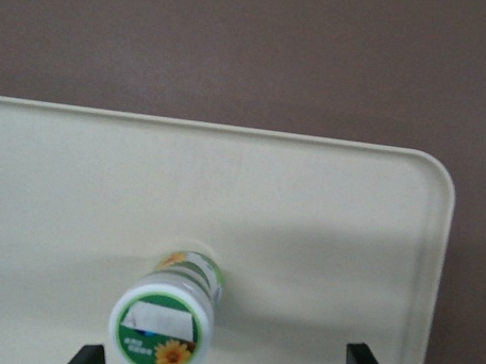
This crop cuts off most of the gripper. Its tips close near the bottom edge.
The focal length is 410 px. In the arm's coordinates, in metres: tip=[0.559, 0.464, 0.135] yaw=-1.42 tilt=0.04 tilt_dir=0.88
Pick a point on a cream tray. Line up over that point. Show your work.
Cream tray: pixel (334, 227)
Going straight down, the gripper lands at: (246, 259)
Error right in the picture ~ 0.063 m
Error up in the picture ~ 0.023 m
Picture right, in the arm's axes = (cos(yaw), sin(yaw)) = (cos(-1.42), sin(-1.42)) = (0.150, -0.989)
Picture up, in the arm's axes = (-sin(yaw), cos(yaw)) = (0.989, 0.150)
Move = error right * picture right + error up * picture up = 0.063 * (0.150, -0.989) + 0.023 * (0.989, 0.150) = (0.032, -0.059) m
Target = tip + move = (0.559, 0.464) + (0.032, -0.059) = (0.591, 0.405) m
Distance to move = sqrt(0.032**2 + (-0.059)**2) = 0.067 m
Lined up to begin with (within 0.02 m)? 0.067 >= 0.02, so no
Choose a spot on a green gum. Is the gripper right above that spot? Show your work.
Green gum: pixel (165, 320)
Going straight down, the gripper lands at: (246, 259)
Error right in the picture ~ -0.038 m
Error up in the picture ~ -0.012 m
Picture right, in the arm's axes = (cos(yaw), sin(yaw)) = (cos(-1.42), sin(-1.42)) = (0.150, -0.989)
Picture up, in the arm's axes = (-sin(yaw), cos(yaw)) = (0.989, 0.150)
Move = error right * picture right + error up * picture up = -0.038 * (0.150, -0.989) + (-0.012) * (0.989, 0.150) = (-0.018, 0.036) m
Target = tip + move = (0.559, 0.464) + (-0.018, 0.036) = (0.541, 0.500) m
Distance to move = sqrt((-0.018)**2 + 0.036**2) = 0.040 m
Lined up (within 0.02 m)? 0.040 >= 0.02, so no
